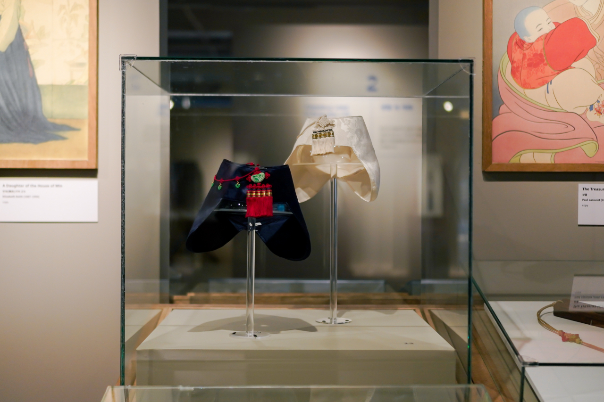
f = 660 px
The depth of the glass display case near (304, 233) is 1.5 m.
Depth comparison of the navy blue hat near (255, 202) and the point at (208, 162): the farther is the point at (208, 162).
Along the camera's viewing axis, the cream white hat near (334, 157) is 1.6 m out.
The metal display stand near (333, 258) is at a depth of 1.6 m.
